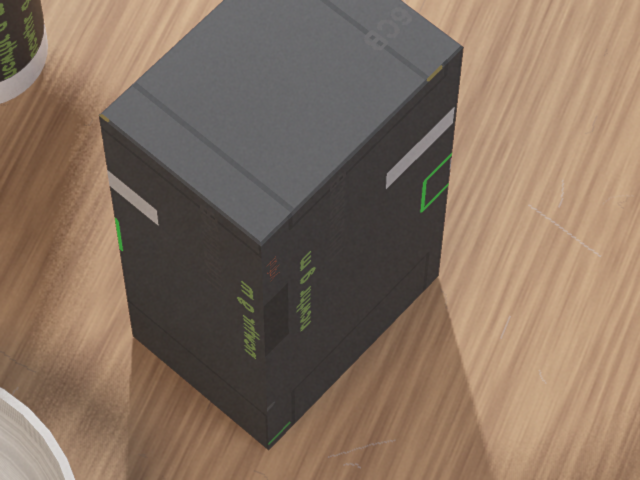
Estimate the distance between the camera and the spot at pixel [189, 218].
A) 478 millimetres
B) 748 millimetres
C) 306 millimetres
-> B) 748 millimetres
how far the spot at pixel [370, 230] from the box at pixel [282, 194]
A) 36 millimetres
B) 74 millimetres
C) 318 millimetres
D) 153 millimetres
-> B) 74 millimetres
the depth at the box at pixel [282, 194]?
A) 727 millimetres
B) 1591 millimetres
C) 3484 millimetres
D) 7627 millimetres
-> A) 727 millimetres
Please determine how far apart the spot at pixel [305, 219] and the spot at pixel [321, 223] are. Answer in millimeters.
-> 15 millimetres.
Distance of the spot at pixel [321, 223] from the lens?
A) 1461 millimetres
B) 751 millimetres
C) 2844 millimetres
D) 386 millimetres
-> B) 751 millimetres
